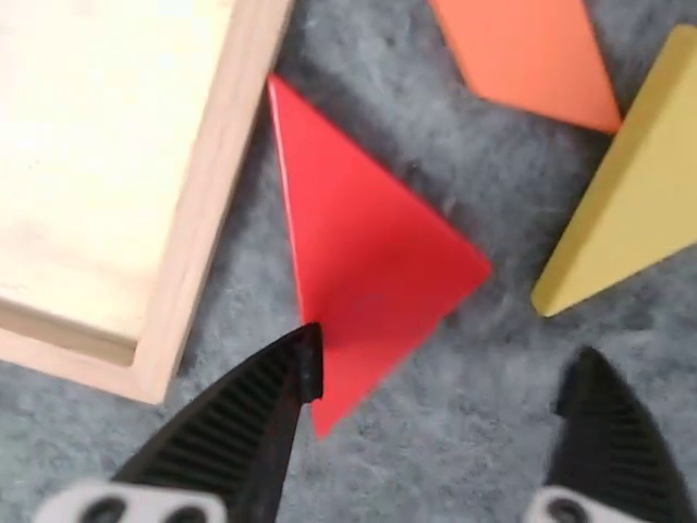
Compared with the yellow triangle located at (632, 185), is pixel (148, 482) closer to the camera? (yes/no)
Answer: yes
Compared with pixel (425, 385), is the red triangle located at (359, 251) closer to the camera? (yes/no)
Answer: yes
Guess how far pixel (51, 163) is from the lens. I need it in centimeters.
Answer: Close to 12.2cm.
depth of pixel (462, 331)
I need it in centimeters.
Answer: The camera is 14.1cm from pixel (462, 331).
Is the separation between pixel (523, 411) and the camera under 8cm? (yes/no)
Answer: no
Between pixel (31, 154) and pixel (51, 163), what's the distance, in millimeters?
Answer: Around 5mm, point to point.
